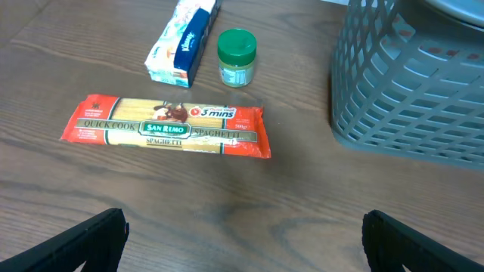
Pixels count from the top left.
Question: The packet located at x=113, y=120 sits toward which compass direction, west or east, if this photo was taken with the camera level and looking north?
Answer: west

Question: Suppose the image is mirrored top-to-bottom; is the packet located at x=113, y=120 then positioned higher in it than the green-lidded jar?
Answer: yes

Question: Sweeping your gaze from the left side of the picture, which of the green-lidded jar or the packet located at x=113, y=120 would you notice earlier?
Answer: the packet

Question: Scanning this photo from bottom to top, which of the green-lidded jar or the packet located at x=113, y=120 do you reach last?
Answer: the green-lidded jar

